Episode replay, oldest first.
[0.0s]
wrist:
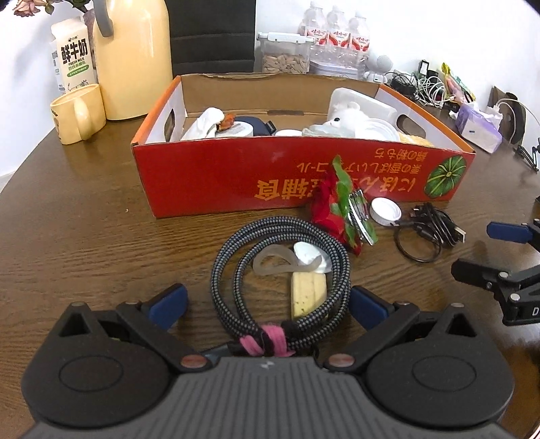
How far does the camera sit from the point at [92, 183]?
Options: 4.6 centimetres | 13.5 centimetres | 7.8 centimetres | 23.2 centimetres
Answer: 23.2 centimetres
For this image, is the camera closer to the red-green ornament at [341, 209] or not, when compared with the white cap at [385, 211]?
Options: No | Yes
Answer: Yes
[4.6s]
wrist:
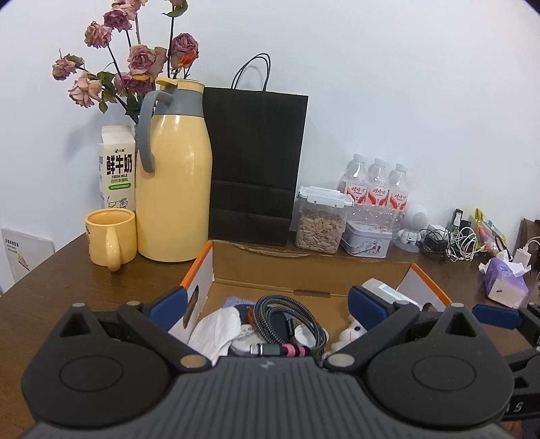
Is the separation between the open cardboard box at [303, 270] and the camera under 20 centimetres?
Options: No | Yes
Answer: No
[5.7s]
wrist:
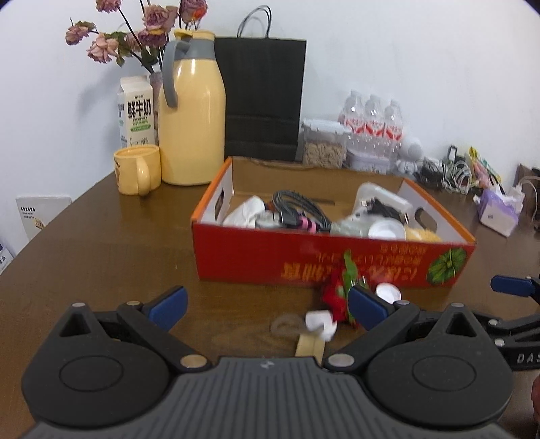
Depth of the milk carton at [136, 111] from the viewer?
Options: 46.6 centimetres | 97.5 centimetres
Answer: 46.6 centimetres
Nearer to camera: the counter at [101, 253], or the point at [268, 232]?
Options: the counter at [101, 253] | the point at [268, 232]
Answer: the point at [268, 232]
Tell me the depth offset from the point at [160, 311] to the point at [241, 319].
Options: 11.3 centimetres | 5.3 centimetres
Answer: 11.3 centimetres
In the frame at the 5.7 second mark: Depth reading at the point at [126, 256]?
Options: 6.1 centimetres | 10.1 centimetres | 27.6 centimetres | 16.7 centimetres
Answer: 27.6 centimetres
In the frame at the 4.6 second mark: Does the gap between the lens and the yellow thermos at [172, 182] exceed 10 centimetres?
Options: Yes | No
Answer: Yes
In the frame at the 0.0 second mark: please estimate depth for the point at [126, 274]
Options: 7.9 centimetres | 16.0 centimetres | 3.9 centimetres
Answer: 16.0 centimetres
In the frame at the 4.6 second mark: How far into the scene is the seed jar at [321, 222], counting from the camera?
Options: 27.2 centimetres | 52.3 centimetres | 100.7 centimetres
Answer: 52.3 centimetres
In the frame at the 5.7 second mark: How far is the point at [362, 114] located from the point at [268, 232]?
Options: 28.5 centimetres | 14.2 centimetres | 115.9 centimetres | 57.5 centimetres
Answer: 57.5 centimetres
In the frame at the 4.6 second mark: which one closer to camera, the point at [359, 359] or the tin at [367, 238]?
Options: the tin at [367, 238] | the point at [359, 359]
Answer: the point at [359, 359]
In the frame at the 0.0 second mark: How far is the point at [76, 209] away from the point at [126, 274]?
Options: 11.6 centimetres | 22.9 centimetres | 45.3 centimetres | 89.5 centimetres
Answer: 11.6 centimetres
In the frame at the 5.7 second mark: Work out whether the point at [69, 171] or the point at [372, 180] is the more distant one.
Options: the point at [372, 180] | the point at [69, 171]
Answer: the point at [69, 171]
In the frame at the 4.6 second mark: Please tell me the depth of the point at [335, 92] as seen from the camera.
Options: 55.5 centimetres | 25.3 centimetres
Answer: 55.5 centimetres
